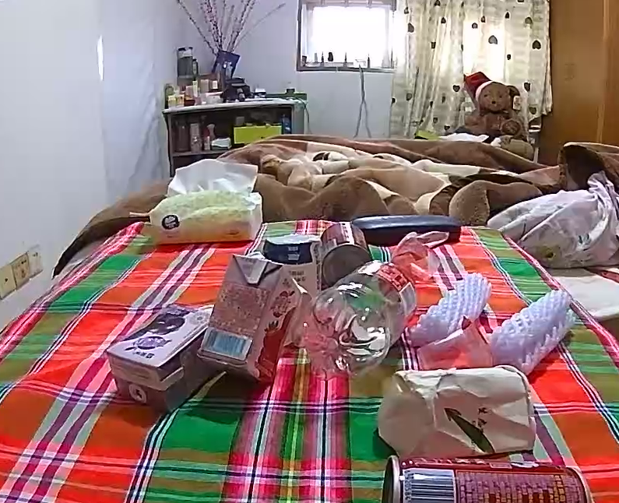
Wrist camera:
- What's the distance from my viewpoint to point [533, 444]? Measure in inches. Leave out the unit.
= 9.6
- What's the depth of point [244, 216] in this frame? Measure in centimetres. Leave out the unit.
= 60.7
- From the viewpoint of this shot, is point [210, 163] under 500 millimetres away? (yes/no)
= No
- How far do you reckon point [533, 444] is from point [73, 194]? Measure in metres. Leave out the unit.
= 1.803
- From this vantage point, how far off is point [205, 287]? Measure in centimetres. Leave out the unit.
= 47.4
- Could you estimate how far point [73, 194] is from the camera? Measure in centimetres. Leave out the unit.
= 168.2
